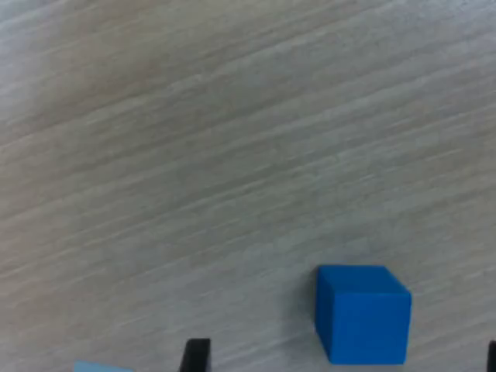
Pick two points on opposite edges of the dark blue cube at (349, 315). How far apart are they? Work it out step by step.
Real size ~ 3.5 cm
Endpoints: (315, 315), (410, 315)
Size in the image = 410 - 315 = 95 px
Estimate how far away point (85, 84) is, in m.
0.160
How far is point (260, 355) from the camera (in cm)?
18.5
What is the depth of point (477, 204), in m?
0.175
